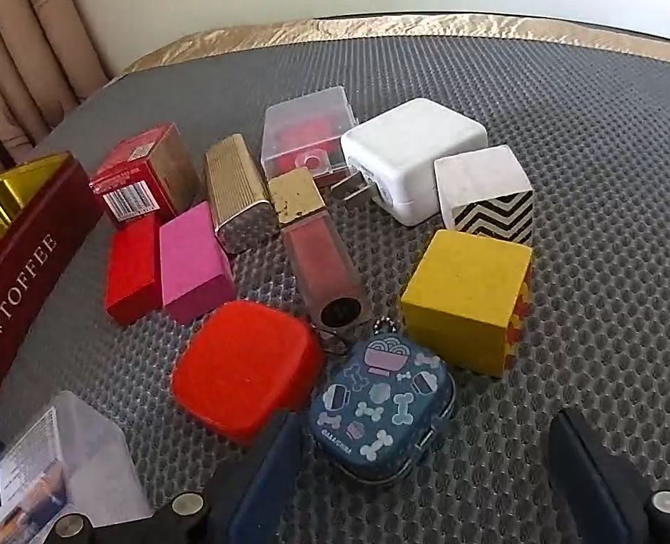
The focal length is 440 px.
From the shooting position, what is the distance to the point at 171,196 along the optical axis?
229mm

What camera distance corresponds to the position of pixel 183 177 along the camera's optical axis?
24.2cm

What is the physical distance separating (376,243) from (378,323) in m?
0.04

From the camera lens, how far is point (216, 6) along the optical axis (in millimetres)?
547

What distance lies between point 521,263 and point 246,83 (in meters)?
0.32

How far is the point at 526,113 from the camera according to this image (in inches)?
8.64

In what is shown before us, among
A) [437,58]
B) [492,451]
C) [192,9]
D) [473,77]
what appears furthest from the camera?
[192,9]

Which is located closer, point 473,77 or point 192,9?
point 473,77

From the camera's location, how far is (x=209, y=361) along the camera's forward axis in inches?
5.71

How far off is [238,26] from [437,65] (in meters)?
0.39

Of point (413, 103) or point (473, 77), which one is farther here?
point (473, 77)

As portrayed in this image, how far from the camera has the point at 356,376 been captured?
117 millimetres

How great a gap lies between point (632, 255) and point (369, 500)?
0.13 metres

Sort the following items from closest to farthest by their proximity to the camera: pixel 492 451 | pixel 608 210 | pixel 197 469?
pixel 492 451 < pixel 197 469 < pixel 608 210

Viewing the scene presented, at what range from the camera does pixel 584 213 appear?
0.16m

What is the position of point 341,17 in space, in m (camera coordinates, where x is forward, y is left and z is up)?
(0.454, 0.006, 0.297)

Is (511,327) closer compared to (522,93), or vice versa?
(511,327)

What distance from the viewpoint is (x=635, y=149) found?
17.9 centimetres

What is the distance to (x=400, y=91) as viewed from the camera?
0.887ft

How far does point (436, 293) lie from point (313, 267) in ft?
0.17

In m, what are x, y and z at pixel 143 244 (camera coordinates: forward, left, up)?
(0.210, 0.099, 0.015)

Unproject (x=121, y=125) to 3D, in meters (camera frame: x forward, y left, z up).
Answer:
(0.405, 0.229, 0.152)

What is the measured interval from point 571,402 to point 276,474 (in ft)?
0.29
